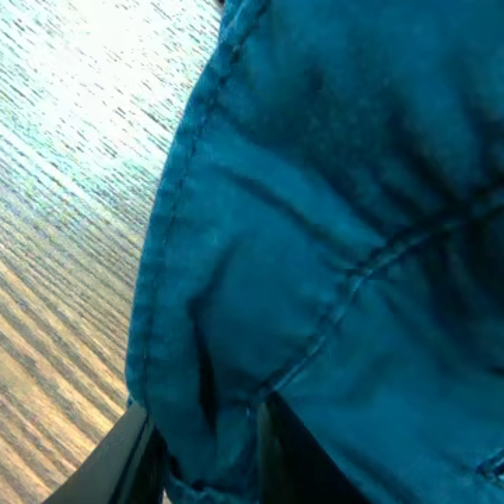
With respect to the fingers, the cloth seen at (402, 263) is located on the right.
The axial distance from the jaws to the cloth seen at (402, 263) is 4.8 centimetres.
